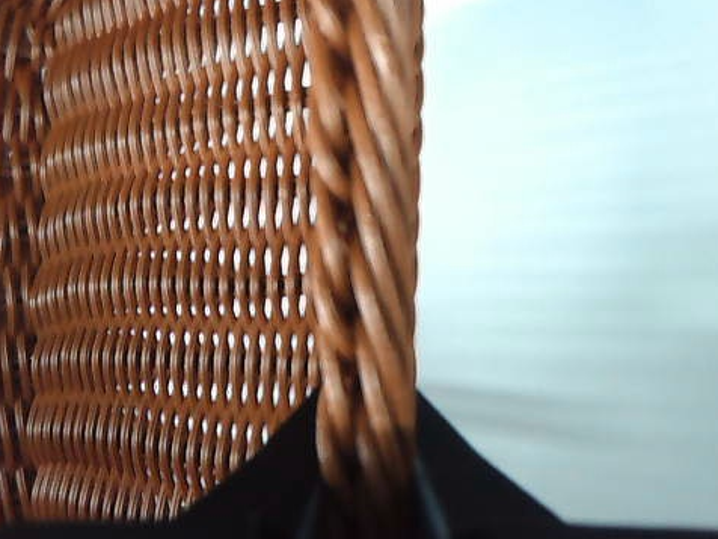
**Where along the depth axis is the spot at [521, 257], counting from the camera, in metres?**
About 0.288 m.

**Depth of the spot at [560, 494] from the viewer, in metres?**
About 0.250 m.

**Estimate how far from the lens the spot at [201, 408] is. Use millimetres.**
About 188 mm.

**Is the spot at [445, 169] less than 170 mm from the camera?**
No.

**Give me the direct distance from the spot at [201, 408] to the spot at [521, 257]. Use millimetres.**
About 156 mm.

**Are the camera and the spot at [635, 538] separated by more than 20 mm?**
Yes.

